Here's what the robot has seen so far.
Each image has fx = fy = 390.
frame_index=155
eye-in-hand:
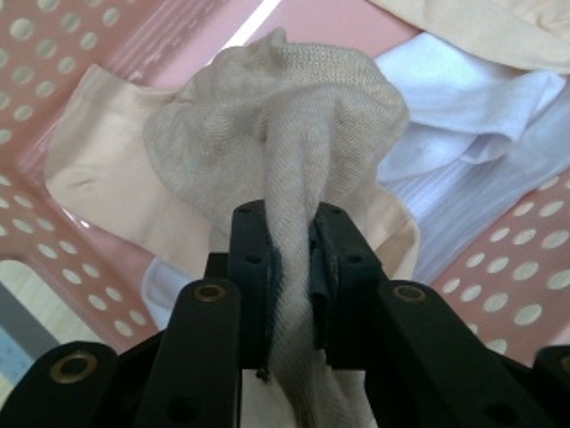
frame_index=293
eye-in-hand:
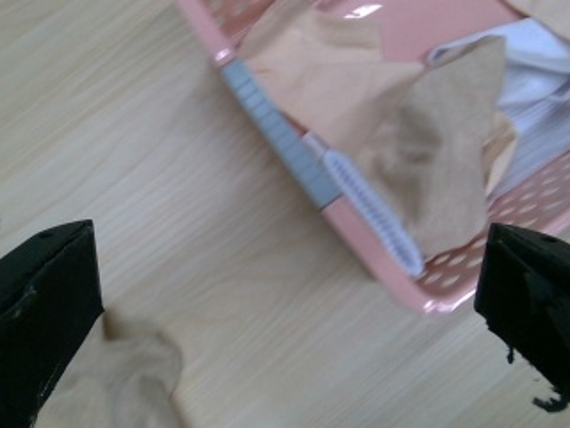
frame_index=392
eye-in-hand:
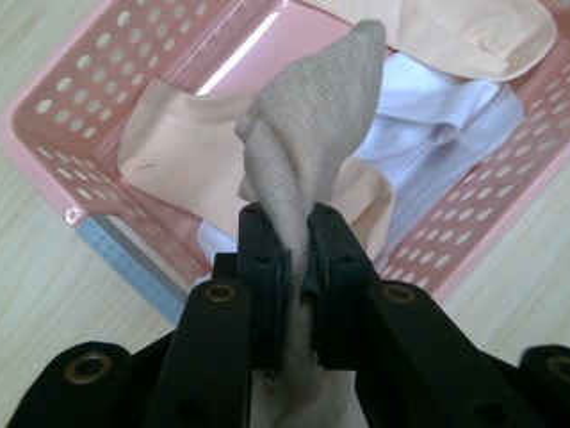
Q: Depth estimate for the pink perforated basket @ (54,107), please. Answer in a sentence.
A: It's about 194 mm away.
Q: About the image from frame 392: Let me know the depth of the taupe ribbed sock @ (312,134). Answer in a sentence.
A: It's about 102 mm away.
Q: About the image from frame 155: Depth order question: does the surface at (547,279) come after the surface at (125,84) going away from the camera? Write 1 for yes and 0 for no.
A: 0
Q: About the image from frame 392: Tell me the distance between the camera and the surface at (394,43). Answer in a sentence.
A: I'd say 261 mm.
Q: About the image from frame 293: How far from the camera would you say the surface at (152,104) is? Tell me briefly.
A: 257 mm or so.
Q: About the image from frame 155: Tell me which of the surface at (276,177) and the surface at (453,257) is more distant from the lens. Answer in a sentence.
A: I'd go with the surface at (453,257).
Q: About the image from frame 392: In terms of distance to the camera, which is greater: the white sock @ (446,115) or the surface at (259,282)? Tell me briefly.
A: The white sock @ (446,115), I'd say.
